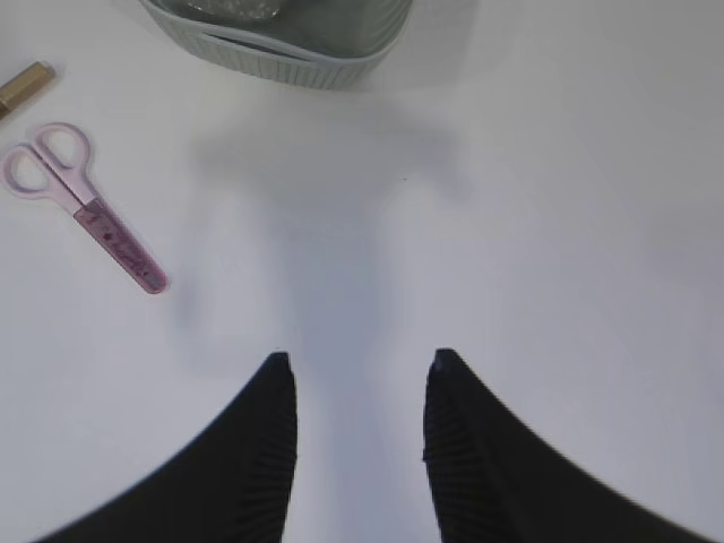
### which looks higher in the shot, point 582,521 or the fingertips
The fingertips.

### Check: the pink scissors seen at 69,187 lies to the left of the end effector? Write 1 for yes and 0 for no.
1

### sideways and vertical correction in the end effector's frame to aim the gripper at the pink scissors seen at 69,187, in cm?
17.4 cm to the left / 3.5 cm down.

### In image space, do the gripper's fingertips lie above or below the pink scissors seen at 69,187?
Below.

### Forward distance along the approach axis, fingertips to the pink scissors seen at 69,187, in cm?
About 23.6 cm.

